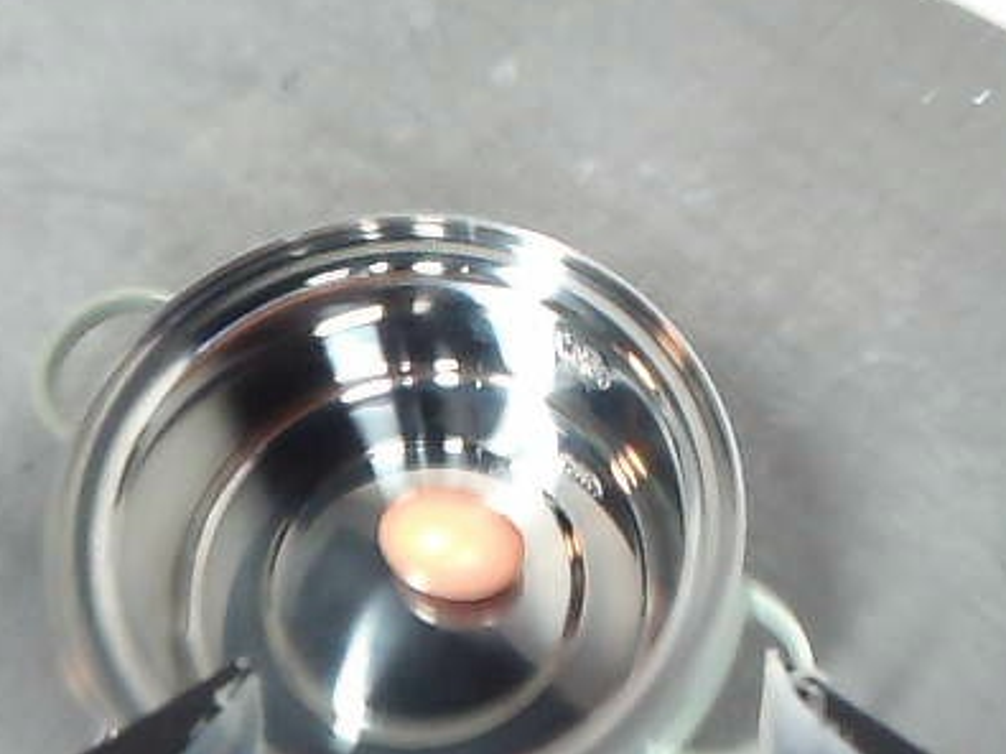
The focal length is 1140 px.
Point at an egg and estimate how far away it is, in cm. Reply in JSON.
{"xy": [452, 546], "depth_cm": 43.3}
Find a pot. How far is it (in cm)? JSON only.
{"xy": [309, 615], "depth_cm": 45.2}
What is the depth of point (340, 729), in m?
0.430
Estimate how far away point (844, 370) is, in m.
0.550
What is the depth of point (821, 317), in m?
0.562
